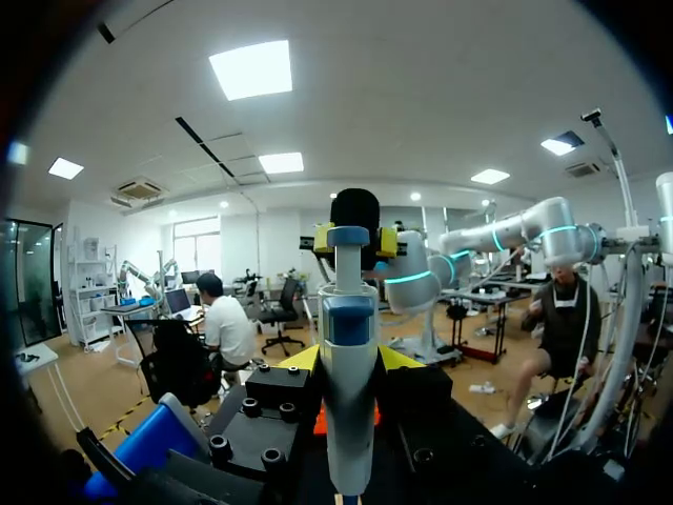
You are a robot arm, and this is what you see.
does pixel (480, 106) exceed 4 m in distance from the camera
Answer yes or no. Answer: no
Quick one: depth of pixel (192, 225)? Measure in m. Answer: About 4.859 m.
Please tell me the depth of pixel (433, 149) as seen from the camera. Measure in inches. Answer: Around 107.0 in.
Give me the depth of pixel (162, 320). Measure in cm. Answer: I'd say 83.4 cm.
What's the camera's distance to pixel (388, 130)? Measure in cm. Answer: It's 228.6 cm away.
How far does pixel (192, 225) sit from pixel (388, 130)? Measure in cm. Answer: ~529.7 cm
